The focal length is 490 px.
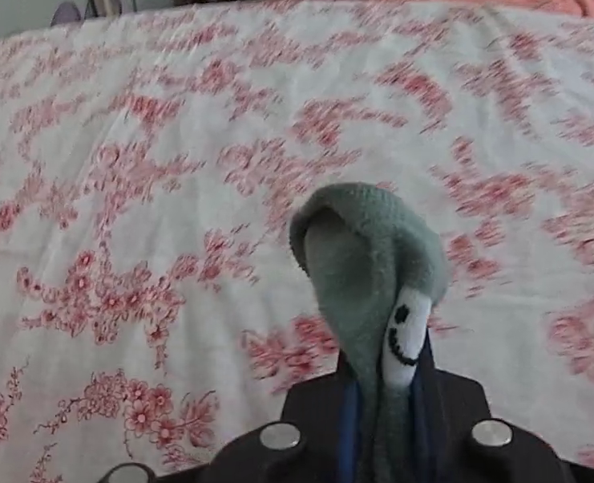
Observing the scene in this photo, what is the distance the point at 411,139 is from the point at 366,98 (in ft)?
0.141

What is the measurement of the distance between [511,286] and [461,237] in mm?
30

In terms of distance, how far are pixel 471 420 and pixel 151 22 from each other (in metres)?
0.392

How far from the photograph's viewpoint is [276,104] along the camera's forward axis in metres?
0.267

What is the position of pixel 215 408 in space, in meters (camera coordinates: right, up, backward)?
(-0.029, -0.056, -0.158)

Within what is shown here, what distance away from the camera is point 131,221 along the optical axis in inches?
8.67

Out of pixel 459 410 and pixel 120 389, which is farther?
pixel 120 389

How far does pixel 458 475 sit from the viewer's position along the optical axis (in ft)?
0.222

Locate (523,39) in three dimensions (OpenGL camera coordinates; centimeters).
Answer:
(15.2, 14.1, -29.5)

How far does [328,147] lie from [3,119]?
0.242 metres

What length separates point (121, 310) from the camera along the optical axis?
188 mm

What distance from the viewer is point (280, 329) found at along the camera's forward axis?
176mm

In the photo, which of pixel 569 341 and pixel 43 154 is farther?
pixel 43 154

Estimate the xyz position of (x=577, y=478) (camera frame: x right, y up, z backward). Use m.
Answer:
(0.044, -0.040, -0.065)

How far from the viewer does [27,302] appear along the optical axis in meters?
0.196

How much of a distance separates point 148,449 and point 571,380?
0.479ft

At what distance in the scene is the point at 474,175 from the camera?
0.710ft

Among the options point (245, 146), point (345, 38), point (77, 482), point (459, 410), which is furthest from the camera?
point (345, 38)

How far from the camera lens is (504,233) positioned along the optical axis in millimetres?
192

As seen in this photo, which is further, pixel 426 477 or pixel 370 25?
pixel 370 25

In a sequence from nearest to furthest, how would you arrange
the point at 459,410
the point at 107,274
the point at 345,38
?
1. the point at 459,410
2. the point at 107,274
3. the point at 345,38

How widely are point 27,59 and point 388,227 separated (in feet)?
1.314

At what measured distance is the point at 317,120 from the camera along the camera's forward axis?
25.3 cm
